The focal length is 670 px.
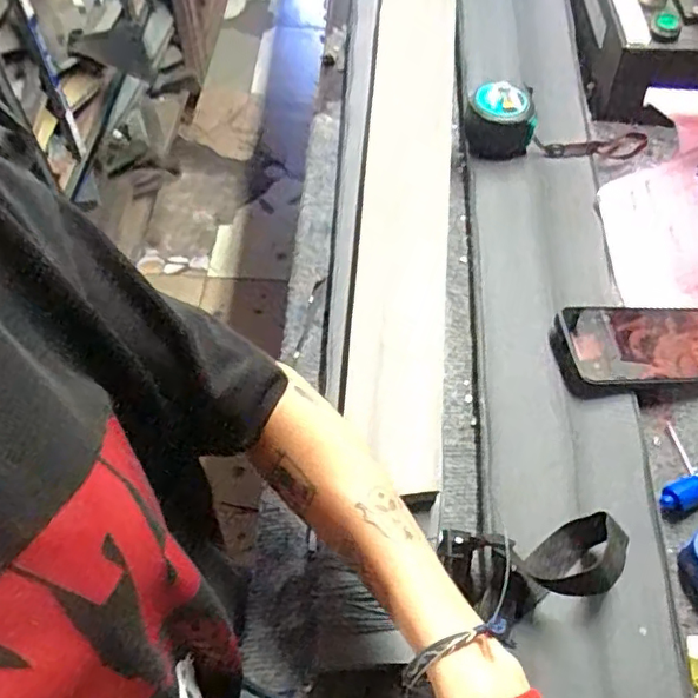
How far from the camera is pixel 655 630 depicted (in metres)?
0.37

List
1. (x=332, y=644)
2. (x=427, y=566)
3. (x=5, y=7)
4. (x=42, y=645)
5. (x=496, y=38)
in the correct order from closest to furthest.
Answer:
(x=42, y=645) → (x=427, y=566) → (x=332, y=644) → (x=496, y=38) → (x=5, y=7)

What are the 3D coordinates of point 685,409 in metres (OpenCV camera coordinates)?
(0.257, 0.045, 0.481)

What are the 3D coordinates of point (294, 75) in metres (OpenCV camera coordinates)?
(-0.175, -0.961, 2.584)

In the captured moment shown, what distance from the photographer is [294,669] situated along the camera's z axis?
38.2 centimetres

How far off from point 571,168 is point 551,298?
167 millimetres

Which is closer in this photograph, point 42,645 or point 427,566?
point 42,645

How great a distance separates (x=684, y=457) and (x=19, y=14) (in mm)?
1237

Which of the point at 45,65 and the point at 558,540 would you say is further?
the point at 45,65

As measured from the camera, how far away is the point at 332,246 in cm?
60.3

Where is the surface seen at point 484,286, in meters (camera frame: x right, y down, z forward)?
(0.114, -0.051, 0.559)

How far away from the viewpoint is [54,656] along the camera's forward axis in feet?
0.71

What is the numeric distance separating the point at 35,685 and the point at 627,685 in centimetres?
30.3

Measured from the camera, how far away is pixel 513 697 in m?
0.26

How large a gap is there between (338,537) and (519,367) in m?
0.22

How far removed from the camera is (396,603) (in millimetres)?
302

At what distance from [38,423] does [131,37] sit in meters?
1.61

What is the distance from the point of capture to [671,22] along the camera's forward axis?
2.175ft

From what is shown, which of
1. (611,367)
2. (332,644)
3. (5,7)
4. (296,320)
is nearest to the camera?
(332,644)

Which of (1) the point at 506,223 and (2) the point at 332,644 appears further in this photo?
(1) the point at 506,223

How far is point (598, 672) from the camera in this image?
0.35 meters

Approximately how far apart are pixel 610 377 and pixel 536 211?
0.19 meters

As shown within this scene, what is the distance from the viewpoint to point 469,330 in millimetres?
540
